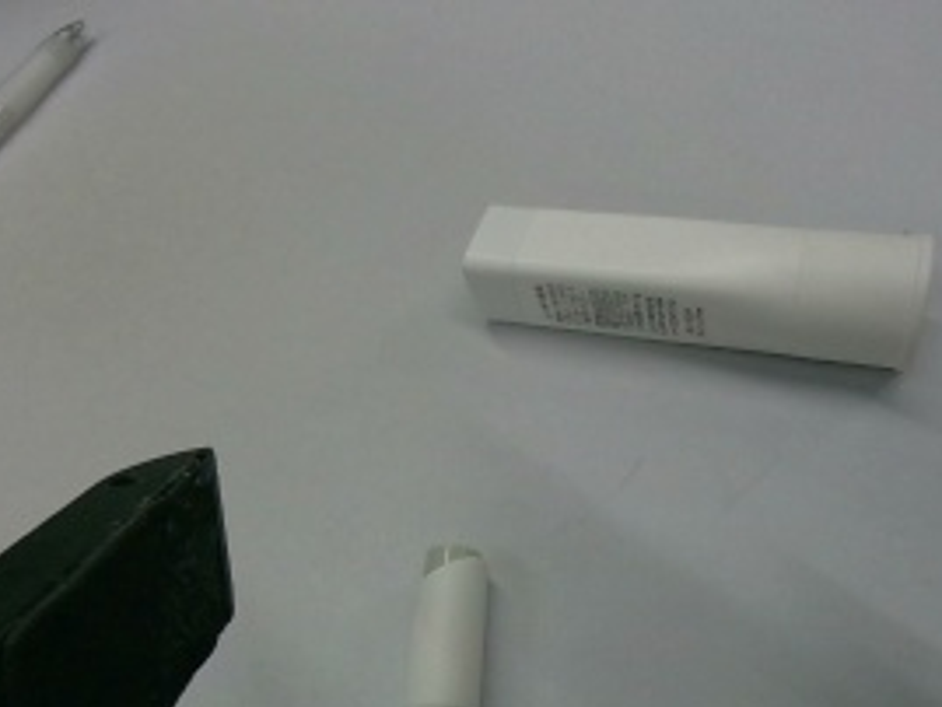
The direct distance between the short white tube seen at (698, 285) and the slim white stick seen at (439, 698) works out to 8.6 centimetres.
Measured end to end, the short white tube seen at (698, 285) is approximately 8.7 centimetres.
The short white tube seen at (698, 285) measures 2.4 centimetres across.
